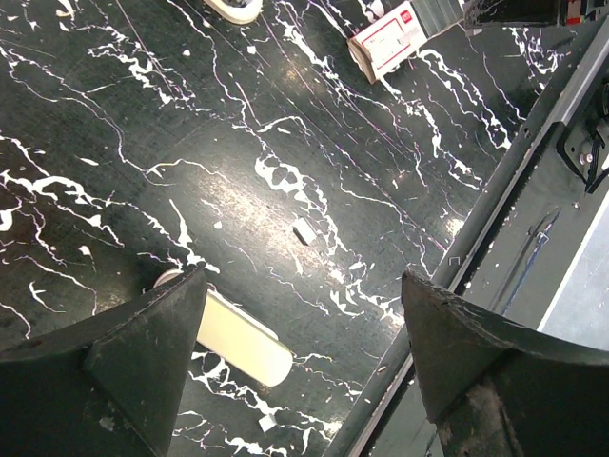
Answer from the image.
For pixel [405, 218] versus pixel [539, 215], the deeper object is pixel [539, 215].
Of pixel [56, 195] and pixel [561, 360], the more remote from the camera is pixel [56, 195].
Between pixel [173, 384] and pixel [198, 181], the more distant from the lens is pixel [198, 181].
